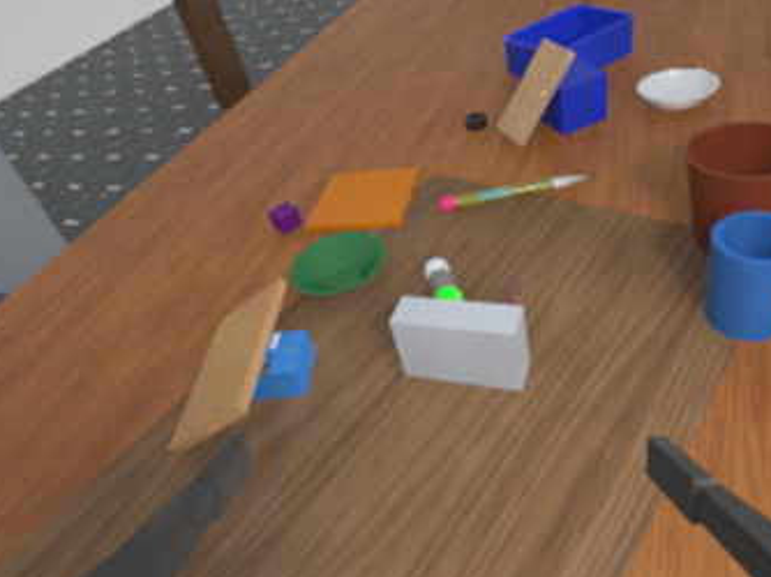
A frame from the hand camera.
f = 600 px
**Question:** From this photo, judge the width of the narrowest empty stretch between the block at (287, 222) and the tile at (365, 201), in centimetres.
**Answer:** about 1 cm

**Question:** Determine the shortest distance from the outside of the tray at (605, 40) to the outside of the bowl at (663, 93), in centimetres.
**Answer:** about 10 cm

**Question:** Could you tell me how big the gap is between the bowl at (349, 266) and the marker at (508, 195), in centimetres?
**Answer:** about 8 cm

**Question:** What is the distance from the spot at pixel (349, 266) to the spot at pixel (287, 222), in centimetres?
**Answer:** about 11 cm

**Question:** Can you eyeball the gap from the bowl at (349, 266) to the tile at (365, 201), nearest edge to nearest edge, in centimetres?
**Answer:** about 4 cm

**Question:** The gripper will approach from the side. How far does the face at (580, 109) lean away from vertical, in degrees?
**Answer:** about 0 degrees

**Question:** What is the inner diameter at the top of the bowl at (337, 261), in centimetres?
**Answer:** about 8 cm

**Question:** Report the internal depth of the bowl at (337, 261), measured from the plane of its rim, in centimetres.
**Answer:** about 2 cm

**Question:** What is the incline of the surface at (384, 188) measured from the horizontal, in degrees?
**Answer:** about 0 degrees

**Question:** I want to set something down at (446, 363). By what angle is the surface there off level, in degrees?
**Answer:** about 90 degrees

